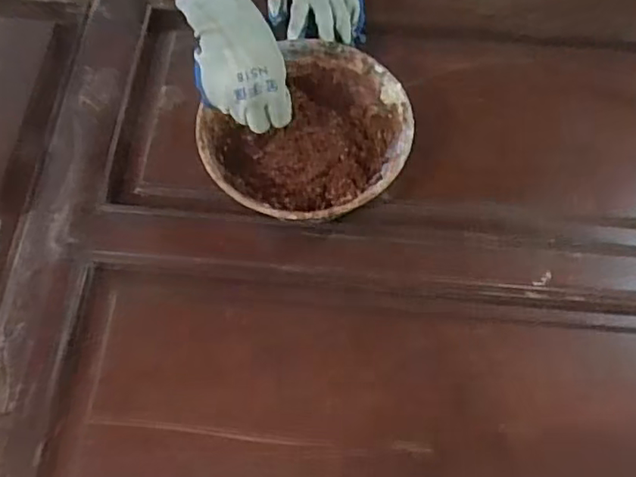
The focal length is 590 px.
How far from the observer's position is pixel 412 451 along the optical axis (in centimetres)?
54.2

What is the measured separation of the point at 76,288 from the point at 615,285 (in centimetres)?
55.0

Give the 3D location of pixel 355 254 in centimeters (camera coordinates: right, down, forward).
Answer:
(4.0, 1.7, 62.3)

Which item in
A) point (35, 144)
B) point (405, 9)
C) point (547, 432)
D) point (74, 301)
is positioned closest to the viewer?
point (547, 432)

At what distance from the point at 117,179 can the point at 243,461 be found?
33.3cm

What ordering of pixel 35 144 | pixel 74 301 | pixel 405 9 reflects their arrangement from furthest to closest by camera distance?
1. pixel 405 9
2. pixel 35 144
3. pixel 74 301

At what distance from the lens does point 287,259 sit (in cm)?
63.5

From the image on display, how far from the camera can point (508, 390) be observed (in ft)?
1.834

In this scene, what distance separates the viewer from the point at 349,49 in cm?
63.8

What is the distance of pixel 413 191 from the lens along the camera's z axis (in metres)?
0.665

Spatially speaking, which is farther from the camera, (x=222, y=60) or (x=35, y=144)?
(x=35, y=144)

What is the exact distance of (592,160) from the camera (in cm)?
67.2

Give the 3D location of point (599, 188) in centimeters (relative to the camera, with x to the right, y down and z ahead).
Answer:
(31.7, -5.6, 66.1)

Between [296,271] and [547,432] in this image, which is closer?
[547,432]

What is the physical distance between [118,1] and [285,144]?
31.8 cm

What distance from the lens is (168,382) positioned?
58.0 cm

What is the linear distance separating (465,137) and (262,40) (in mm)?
270

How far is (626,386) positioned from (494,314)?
0.139 m

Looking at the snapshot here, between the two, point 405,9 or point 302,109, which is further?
point 405,9

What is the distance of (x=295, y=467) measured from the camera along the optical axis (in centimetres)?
53.9

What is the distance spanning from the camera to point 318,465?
0.538m

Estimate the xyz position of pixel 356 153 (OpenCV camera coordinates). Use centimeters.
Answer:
(4.3, -9.4, 65.7)

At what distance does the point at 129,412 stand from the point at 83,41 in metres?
0.453
